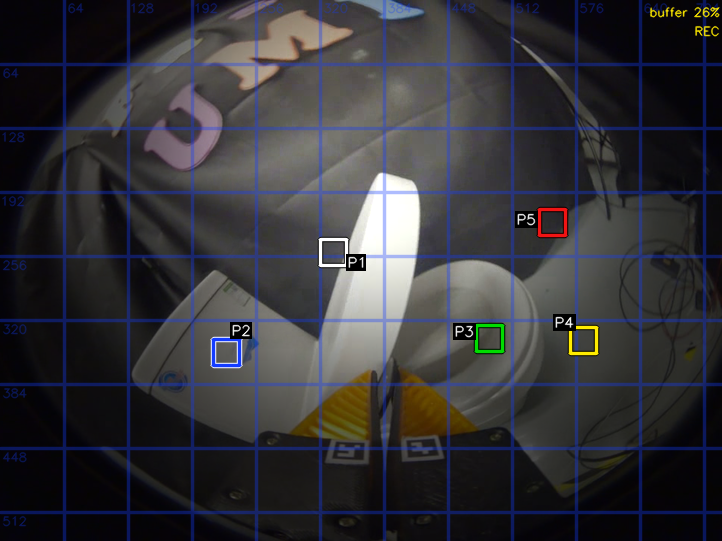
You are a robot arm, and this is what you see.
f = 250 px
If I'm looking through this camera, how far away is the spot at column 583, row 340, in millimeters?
429

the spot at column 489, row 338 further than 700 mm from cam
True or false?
False.

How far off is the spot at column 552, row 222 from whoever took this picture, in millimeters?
663

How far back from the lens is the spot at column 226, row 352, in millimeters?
388

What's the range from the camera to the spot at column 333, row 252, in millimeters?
781

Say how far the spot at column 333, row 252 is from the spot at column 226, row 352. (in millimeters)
488

